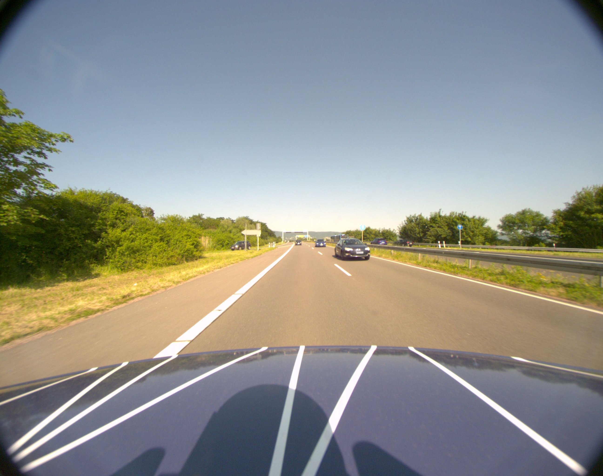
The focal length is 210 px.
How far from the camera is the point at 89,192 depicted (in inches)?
599

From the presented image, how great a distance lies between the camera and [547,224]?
28390 mm

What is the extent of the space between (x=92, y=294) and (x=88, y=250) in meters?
6.32

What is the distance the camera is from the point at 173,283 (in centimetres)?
863

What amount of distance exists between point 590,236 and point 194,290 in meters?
45.1

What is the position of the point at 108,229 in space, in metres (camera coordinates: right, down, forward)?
(-11.97, -0.65, 13.02)

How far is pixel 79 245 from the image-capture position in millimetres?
11888

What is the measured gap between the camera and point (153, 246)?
14.4 m

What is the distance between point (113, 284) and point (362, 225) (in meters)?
24.0

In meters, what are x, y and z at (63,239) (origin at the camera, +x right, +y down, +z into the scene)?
(-13.12, -0.06, 11.59)

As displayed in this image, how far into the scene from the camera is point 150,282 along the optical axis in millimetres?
9764

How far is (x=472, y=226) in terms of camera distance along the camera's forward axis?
36.6 meters

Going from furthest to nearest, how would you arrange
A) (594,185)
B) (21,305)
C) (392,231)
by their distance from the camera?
(392,231) → (594,185) → (21,305)

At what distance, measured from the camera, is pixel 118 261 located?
39.3 feet

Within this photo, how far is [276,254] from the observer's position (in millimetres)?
22828

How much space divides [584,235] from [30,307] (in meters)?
52.3

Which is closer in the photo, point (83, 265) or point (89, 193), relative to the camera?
point (83, 265)

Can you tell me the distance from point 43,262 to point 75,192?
5.17 m

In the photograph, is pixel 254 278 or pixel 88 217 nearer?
pixel 254 278

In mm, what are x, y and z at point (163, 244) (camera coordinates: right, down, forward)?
(-9776, 314, 14871)

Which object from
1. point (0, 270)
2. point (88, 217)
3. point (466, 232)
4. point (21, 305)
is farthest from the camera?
point (466, 232)

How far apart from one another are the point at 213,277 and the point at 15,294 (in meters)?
7.76

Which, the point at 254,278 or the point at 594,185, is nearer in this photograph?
the point at 254,278
